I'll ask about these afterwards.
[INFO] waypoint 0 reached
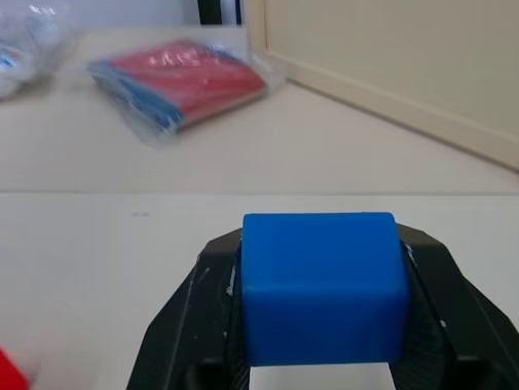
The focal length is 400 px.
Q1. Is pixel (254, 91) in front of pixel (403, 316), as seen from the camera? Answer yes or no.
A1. no

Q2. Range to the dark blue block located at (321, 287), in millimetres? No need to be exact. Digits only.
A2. 67

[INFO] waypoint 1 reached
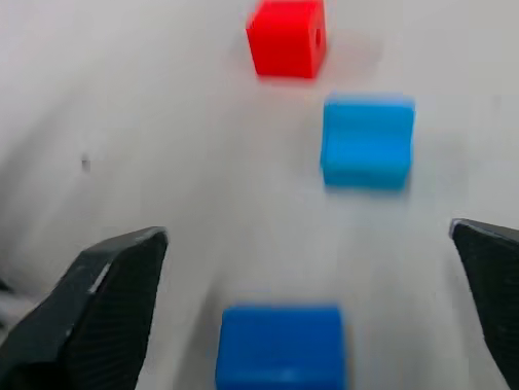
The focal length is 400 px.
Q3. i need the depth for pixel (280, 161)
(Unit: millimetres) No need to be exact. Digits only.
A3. 156

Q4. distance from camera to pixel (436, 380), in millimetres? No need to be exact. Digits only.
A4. 98

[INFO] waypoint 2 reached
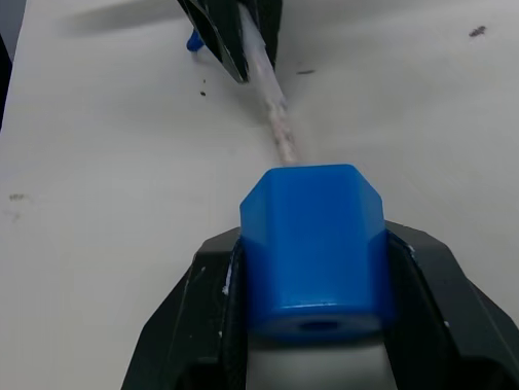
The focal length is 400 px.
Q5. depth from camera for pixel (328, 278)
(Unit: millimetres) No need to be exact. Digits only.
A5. 70

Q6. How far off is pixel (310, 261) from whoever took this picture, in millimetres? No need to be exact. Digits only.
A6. 71

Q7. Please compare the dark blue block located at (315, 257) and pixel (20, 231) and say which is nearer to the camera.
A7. dark blue block located at (315, 257)

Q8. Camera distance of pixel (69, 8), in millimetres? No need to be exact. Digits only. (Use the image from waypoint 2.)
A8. 168

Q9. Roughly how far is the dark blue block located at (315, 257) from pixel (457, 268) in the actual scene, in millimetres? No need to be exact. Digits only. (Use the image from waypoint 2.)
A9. 25

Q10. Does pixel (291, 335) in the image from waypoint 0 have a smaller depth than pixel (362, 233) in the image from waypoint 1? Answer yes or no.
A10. yes

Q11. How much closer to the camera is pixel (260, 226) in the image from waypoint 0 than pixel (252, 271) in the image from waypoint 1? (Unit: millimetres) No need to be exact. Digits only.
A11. 52

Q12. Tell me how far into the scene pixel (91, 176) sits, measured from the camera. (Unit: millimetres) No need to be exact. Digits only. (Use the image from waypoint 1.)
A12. 171

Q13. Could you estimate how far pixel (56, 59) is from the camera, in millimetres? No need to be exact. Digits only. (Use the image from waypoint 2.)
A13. 151

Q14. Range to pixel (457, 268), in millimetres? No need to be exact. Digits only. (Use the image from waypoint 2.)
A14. 68

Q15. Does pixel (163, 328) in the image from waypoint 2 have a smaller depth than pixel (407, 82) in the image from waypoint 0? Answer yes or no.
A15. yes

